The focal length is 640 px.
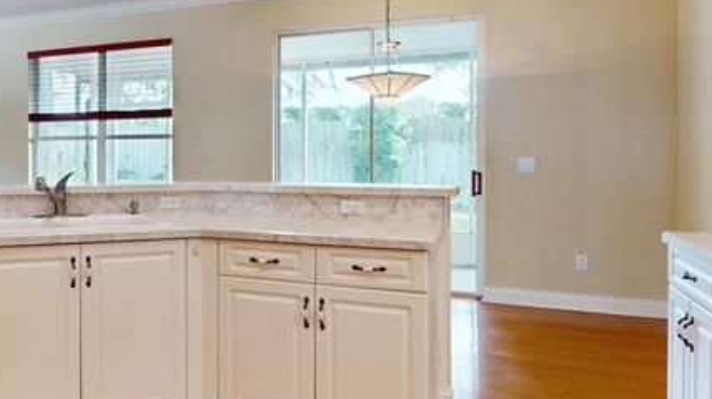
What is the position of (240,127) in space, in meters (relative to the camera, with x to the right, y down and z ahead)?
(-1.15, -0.71, 6.11)

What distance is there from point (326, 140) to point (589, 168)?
2073 millimetres

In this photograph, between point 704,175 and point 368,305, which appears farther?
point 704,175

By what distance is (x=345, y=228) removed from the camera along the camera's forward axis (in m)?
2.71

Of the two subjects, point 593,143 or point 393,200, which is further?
point 593,143

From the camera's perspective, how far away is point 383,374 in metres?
2.55

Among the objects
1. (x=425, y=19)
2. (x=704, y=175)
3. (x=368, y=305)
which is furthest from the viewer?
(x=425, y=19)

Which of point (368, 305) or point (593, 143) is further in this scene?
point (593, 143)

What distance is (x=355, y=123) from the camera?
6062 millimetres

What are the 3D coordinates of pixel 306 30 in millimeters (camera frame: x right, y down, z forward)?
(-495, -1552, 5885)

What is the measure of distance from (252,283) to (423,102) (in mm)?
3634

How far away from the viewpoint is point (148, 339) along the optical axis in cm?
255

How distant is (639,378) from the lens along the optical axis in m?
4.02

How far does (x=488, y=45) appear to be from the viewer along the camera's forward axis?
5535 mm

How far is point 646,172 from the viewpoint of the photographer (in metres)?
5.42

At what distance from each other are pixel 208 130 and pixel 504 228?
108 inches

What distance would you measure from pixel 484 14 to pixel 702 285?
3515 millimetres

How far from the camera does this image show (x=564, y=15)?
5.44 metres

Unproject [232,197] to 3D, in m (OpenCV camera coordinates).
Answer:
(-0.62, -0.02, 3.09)

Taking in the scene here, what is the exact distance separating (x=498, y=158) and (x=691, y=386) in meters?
3.12

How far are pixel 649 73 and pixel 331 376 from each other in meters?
3.82

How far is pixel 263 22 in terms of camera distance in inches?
235

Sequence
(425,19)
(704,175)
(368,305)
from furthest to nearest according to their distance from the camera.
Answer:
(425,19) > (704,175) > (368,305)
